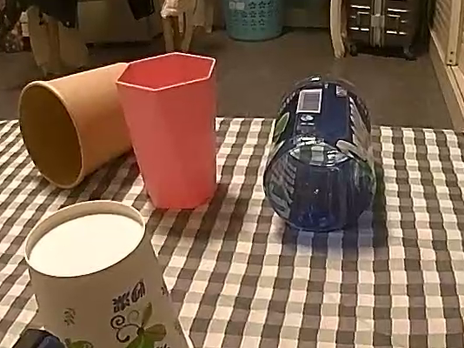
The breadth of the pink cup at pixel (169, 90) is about 55 mm.
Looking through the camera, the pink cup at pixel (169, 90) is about 311 mm away.
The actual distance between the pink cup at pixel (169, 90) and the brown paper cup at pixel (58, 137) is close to 158 mm.
